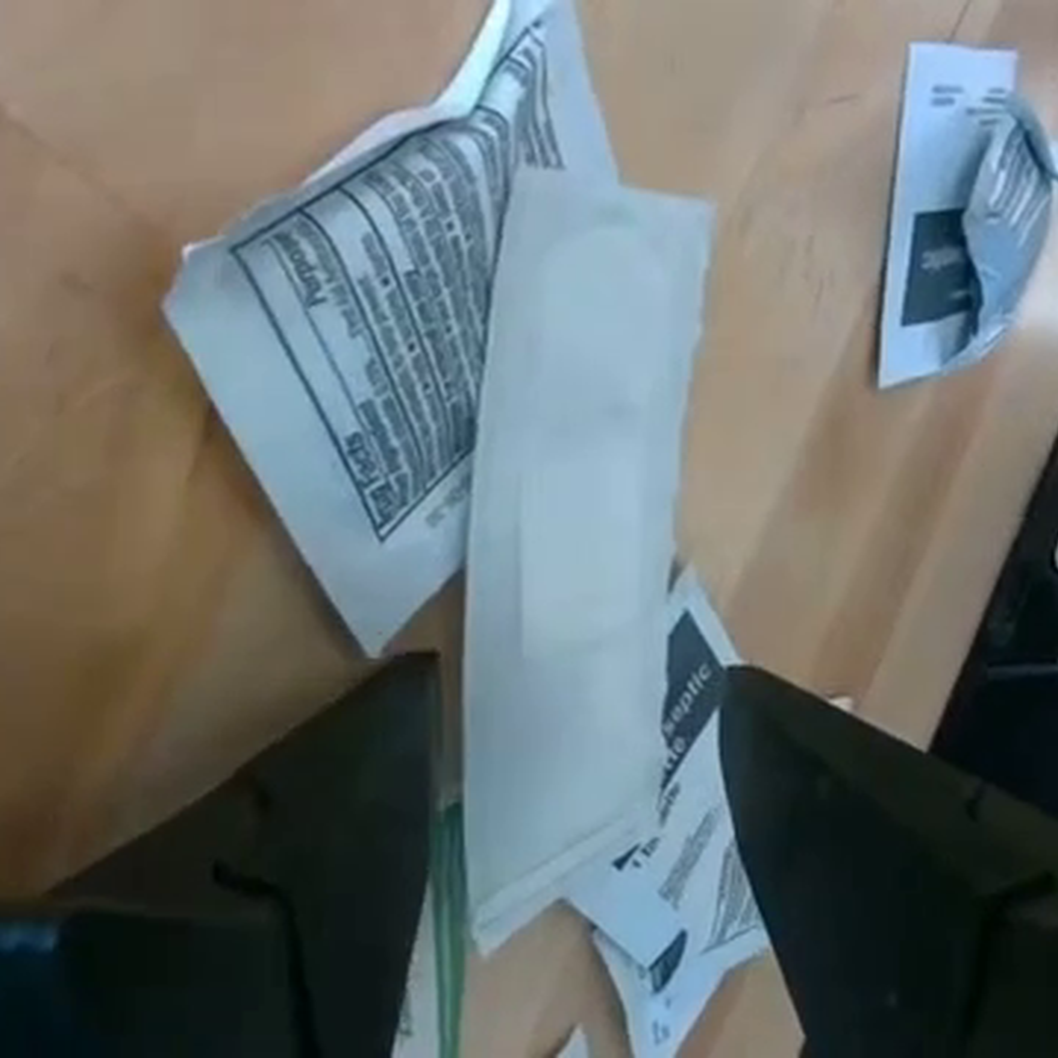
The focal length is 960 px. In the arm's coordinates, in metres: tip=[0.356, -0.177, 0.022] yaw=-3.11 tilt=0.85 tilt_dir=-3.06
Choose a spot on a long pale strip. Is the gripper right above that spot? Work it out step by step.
Long pale strip: pixel (562, 559)
Where the gripper would land: (516, 682)
Error right in the picture ~ 0.008 m
Error up in the picture ~ 0.013 m
Picture right, in the arm's axes = (cos(yaw), sin(yaw)) = (cos(-3.11), sin(-3.11)) = (-1.000, -0.032)
Picture up, in the arm's axes = (-sin(yaw), cos(yaw)) = (0.032, -1.000)
Move = error right * picture right + error up * picture up = 0.008 * (-1.000, -0.032) + 0.013 * (0.032, -1.000) = (-0.008, -0.013) m
New position = tip + move = (0.356, -0.177) + (-0.008, -0.013) = (0.348, -0.190) m
Distance to move = sqrt((-0.008)**2 + (-0.013)**2) = 0.015 m
Lined up (within 0.02 m)? 0.015 < 0.02, so yes
